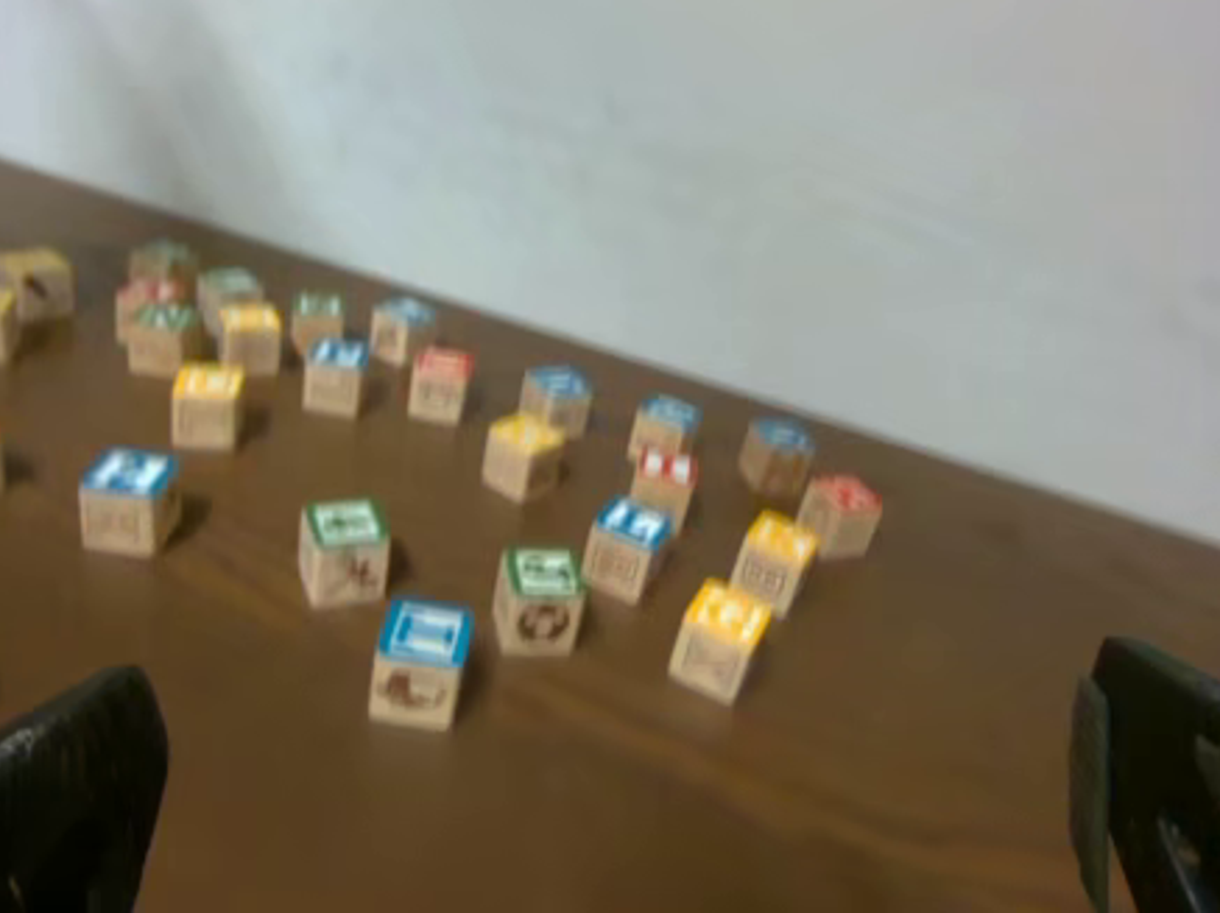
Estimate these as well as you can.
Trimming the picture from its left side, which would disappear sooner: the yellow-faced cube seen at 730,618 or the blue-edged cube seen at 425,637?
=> The blue-edged cube
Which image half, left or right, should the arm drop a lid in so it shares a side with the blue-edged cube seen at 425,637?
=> Left
